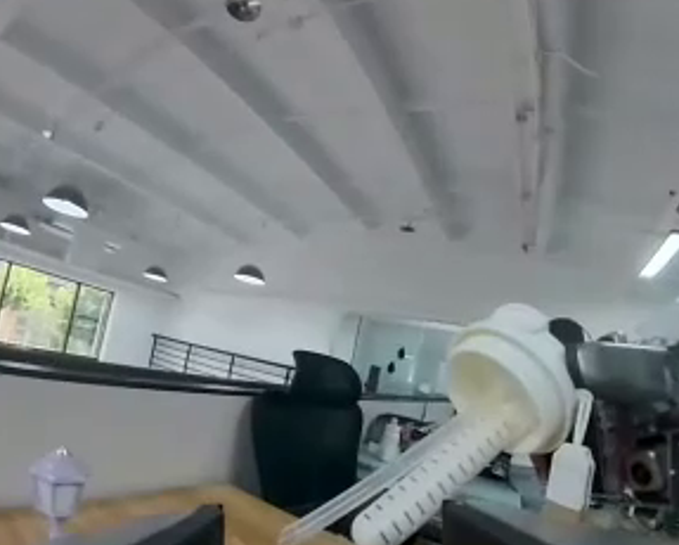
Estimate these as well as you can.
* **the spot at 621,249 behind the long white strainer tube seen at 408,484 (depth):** 14 feet.
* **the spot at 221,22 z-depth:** 10 feet.
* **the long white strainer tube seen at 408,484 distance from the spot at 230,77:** 13 feet.
